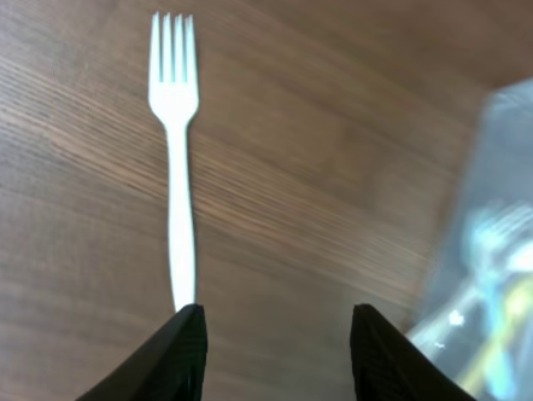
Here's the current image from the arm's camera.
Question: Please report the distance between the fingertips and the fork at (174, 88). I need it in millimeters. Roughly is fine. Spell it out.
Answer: One hundred eighty millimetres

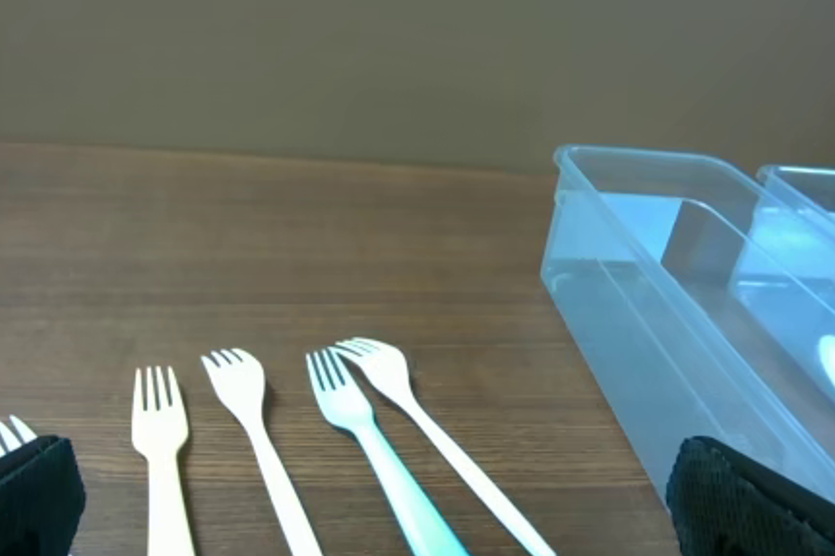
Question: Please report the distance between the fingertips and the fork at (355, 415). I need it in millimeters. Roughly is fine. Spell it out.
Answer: Two hundred forty millimetres

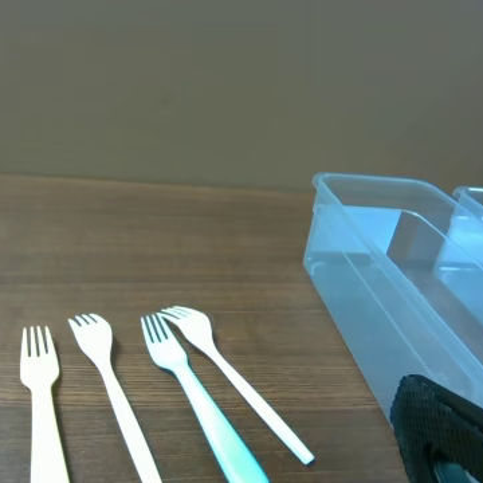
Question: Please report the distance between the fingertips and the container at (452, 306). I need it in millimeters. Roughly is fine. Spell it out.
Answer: Four hundred thirty-two millimetres

